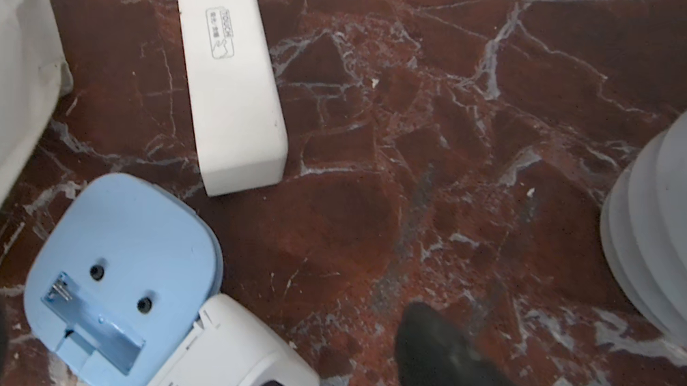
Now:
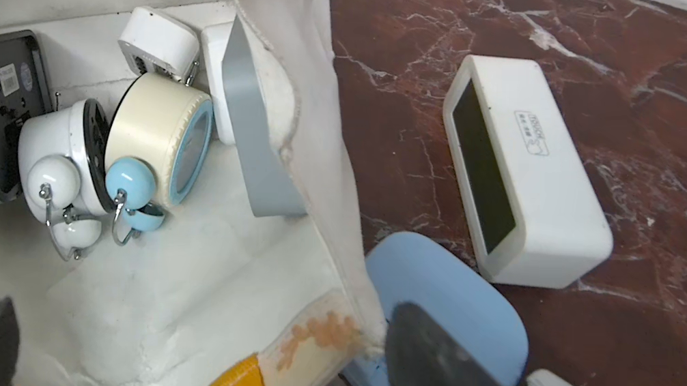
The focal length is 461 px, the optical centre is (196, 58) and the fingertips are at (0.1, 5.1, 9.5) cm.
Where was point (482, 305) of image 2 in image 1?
[177, 233]
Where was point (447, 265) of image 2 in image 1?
[144, 199]
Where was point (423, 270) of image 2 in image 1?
[121, 210]
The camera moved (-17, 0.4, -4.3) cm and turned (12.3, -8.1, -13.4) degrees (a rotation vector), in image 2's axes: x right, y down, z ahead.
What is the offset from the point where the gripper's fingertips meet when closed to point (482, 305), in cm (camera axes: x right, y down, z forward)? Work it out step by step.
Match in image 1: (177, 233)
Lens distortion: small
Corrected for the turn = (177, 233) rotated by (-12.3, 8.1, 13.4) degrees = (186, 354)
Shift in x = 186 - 482 = -296 px
Pixels from centre = 186 - 196 = -10 px
Depth = (focal length * move right - pixels from centre * move ahead) / shift = (461 * (-17) - (-10) * (-4.3)) / (-296) = (-7837 - 43) / (-296) = -7880 / (-296) = 26.6 cm
Right of the camera ~ 16.6 cm
Down from the camera ~ 13.3 cm
Offset = (right, down, depth) - fingertips = (16.6, 13.3, 26.6) - (0.1, 5.1, 9.5) = (16.5, 8.2, 17.1) cm
Would the fingertips close on that exact spot? no
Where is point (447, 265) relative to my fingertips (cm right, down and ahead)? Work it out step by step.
Match in image 1: (144, 199)
Lens distortion: small
Corrected for the turn = (144, 199) rotated by (-12.3, 8.1, 13.4) degrees = (161, 303)
Shift in x = 161 - 447 = -286 px
Pixels from centre = 161 - 196 = -35 px
Depth = (focal length * move right - pixels from centre * move ahead) / shift = (461 * (-17) - (-35) * (-4.3)) / (-286) = (-7837 - 150.5) / (-286) = -7987.5 / (-286) = 27.9 cm
Right of the camera ~ 15.2 cm
Down from the camera ~ 11.7 cm
Offset = (right, down, depth) - fingertips = (15.2, 11.7, 27.9) - (0.1, 5.1, 9.5) = (15.1, 6.6, 18.4) cm
Would the fingertips close on that exact spot? no
